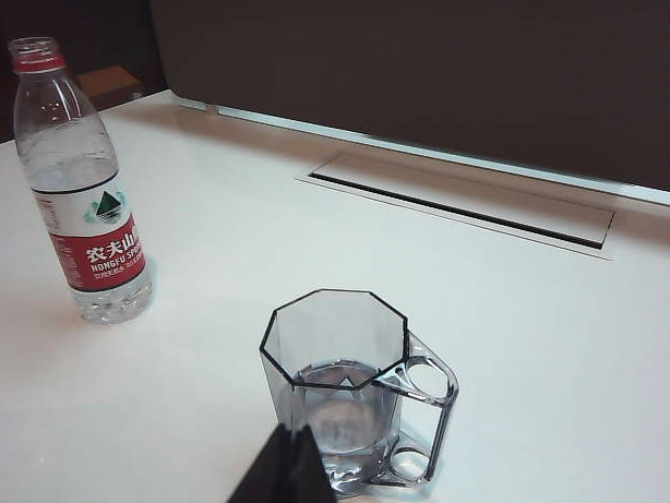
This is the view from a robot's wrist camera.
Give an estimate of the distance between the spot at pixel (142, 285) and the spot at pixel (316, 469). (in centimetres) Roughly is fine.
Around 39 centimetres.

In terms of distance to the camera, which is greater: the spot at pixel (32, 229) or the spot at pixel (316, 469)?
The spot at pixel (32, 229) is further.

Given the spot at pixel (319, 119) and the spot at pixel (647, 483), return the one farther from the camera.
The spot at pixel (319, 119) sits farther back.

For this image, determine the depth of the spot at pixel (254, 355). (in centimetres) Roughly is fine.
The spot at pixel (254, 355) sits about 39 centimetres away.

